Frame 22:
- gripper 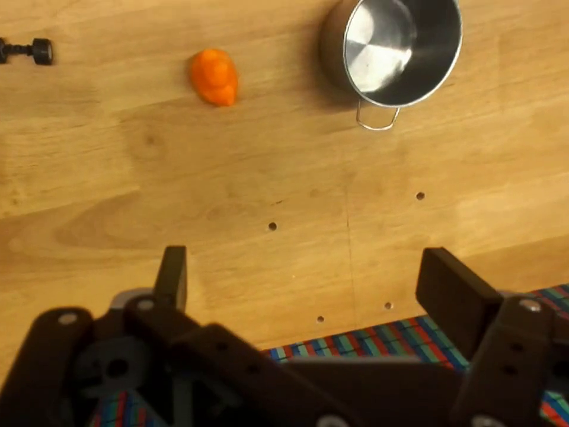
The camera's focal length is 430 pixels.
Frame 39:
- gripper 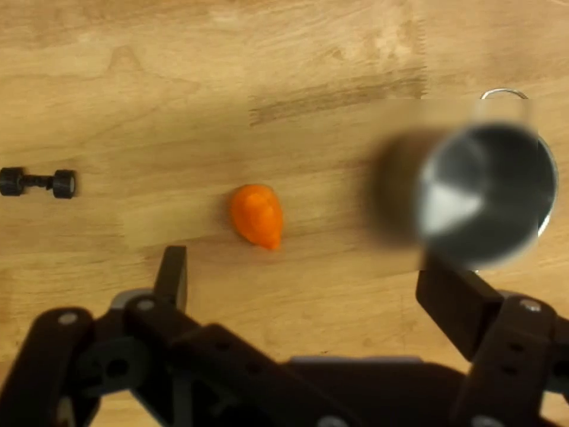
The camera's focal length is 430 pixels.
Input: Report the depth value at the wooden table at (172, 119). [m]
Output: 0.322
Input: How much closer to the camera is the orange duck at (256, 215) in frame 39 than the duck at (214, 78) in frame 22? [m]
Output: 0.051
